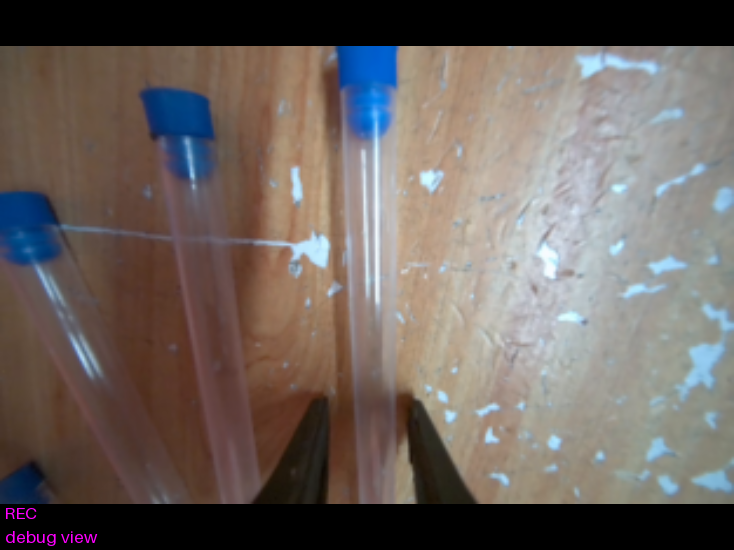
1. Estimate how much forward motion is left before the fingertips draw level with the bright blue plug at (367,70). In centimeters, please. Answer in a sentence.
The bright blue plug at (367,70) is 2.1 cm ahead.
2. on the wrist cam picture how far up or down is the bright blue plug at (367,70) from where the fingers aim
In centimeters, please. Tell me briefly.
10.1 cm up in the tool frame.
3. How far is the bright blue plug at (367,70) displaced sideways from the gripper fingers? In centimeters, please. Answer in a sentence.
I'd say 0.1 cm to the left.
